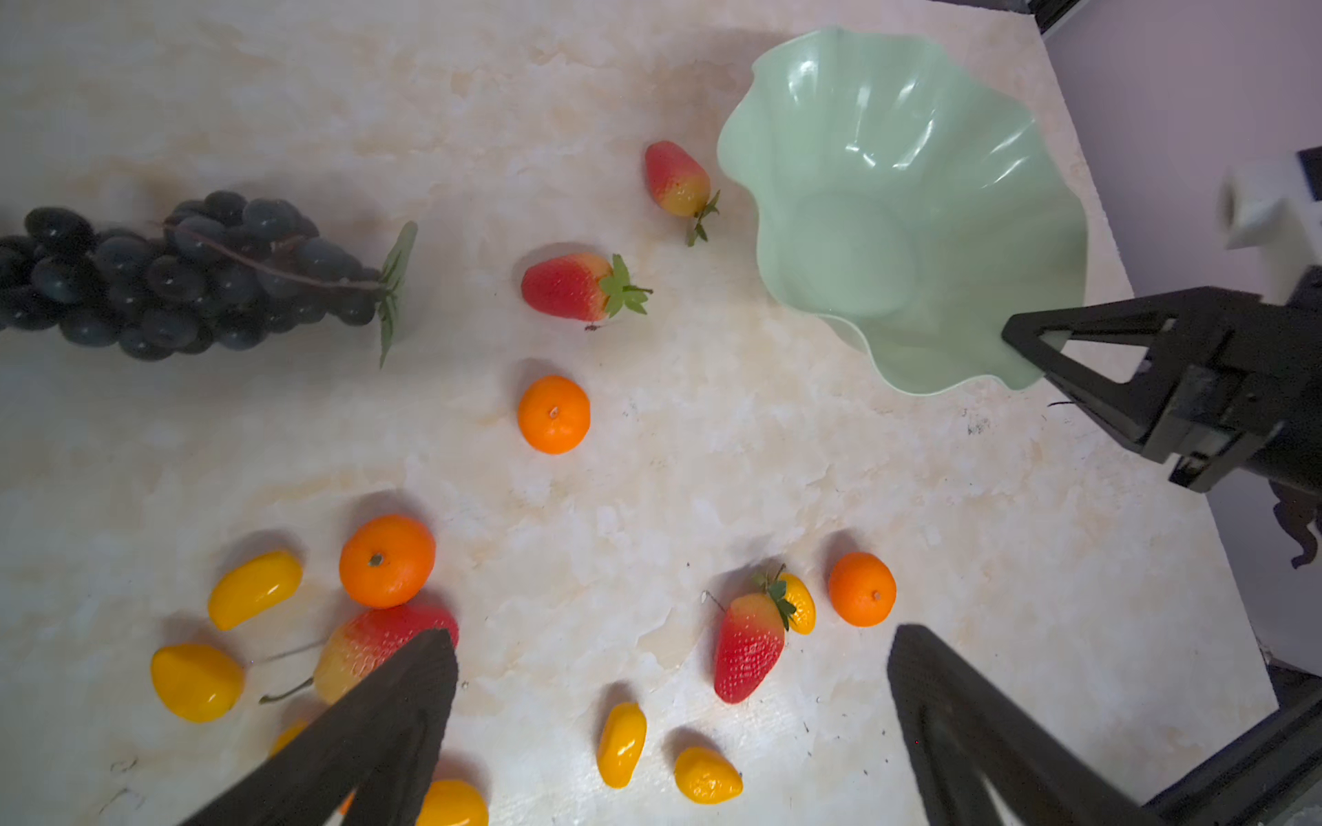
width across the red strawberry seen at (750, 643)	39 millimetres
